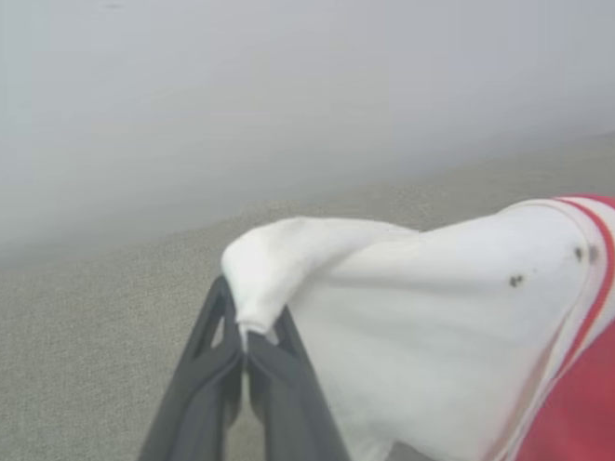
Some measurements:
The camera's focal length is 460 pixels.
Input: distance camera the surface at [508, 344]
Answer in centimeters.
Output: Around 14.0 centimeters.
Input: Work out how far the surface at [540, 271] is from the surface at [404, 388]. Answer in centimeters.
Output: Around 5.1 centimeters.
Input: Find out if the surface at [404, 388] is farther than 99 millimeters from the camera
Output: Yes.
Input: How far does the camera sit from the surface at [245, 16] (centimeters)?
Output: Around 44.7 centimeters.
